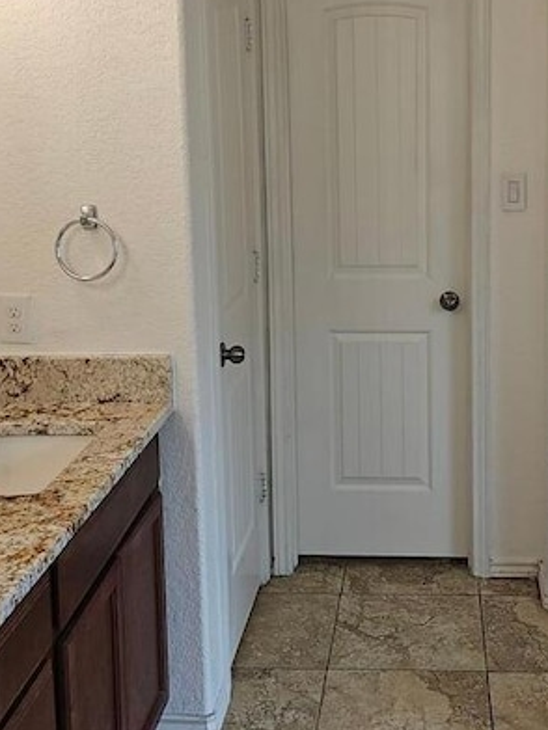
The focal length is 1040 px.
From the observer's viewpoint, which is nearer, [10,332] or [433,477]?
[10,332]

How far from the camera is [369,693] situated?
2.91 meters

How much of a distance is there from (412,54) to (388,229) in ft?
1.89

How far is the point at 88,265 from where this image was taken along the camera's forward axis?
250cm

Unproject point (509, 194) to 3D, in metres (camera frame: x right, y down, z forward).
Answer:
(0.74, -0.54, 3.20)

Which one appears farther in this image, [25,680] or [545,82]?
[545,82]

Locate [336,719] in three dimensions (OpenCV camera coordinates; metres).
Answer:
(0.17, 0.90, 2.81)

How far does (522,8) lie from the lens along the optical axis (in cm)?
306

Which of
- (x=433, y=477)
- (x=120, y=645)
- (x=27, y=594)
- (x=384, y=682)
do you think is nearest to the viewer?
(x=27, y=594)

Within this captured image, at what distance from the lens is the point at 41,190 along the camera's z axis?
97.6 inches

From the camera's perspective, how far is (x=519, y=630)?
10.5 feet

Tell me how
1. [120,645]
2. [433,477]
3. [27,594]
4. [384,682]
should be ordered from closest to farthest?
[27,594], [120,645], [384,682], [433,477]

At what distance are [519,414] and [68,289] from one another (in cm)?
158

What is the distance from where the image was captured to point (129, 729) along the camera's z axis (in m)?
2.32

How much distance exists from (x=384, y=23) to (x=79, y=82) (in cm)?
123

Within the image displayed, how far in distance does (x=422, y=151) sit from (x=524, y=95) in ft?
1.24

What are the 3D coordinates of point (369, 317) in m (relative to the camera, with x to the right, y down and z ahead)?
(0.32, -0.16, 3.47)

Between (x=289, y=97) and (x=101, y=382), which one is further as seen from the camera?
(x=289, y=97)

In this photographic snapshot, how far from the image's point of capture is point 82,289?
99.2 inches

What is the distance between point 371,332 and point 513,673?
1142 millimetres

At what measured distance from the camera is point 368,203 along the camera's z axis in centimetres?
337

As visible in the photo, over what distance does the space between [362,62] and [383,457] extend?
52.4 inches

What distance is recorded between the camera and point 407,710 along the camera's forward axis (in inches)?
111
